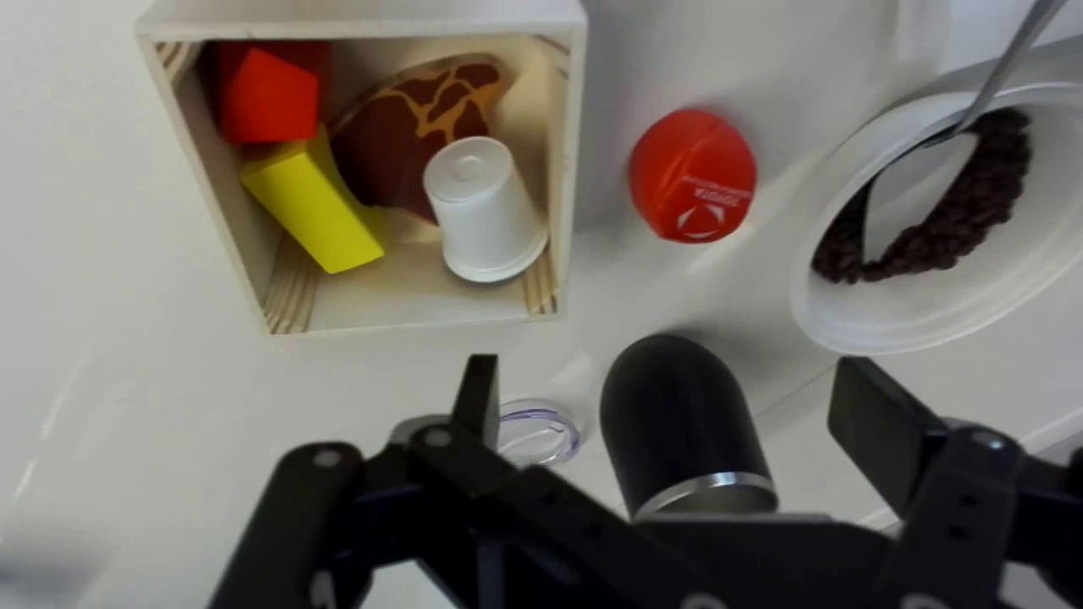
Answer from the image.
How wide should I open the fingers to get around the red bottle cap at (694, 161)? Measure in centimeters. 5.5cm
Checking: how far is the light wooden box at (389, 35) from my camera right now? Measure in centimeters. 18.6cm
